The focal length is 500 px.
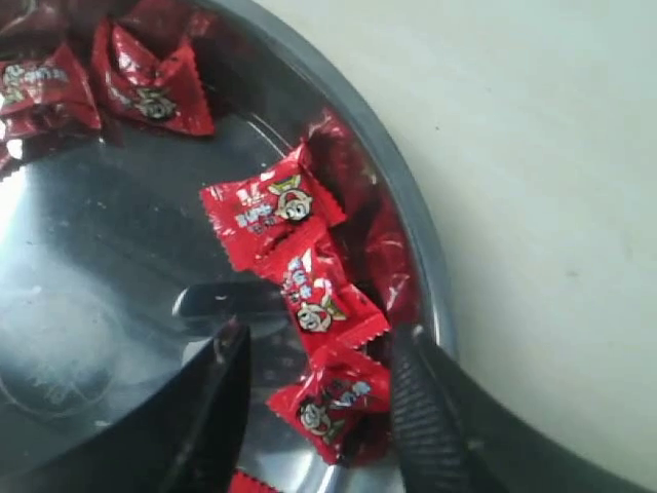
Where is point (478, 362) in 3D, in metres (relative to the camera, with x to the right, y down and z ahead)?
(0.053, 0.048, 0.176)

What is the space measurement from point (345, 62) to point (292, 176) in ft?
0.182

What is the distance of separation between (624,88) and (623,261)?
68mm

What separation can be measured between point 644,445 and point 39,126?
0.229 metres

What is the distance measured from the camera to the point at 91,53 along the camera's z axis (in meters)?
0.158

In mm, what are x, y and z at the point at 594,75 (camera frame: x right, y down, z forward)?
(105, -58, 200)

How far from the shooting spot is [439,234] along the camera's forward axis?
181 mm

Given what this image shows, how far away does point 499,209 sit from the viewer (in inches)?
7.32

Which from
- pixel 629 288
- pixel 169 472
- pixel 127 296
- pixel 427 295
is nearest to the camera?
pixel 169 472

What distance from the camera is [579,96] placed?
197mm

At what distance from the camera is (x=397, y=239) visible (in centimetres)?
14.4

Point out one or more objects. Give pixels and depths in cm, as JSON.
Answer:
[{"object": "red candy", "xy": [334, 402], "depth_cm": 14.9}]

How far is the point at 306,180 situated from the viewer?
0.159 meters

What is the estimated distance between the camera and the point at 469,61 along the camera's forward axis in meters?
0.193

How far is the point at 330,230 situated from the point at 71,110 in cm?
8.8

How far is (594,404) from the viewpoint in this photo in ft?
0.590

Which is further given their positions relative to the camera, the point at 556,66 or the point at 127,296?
the point at 556,66

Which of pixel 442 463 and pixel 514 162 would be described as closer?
pixel 442 463
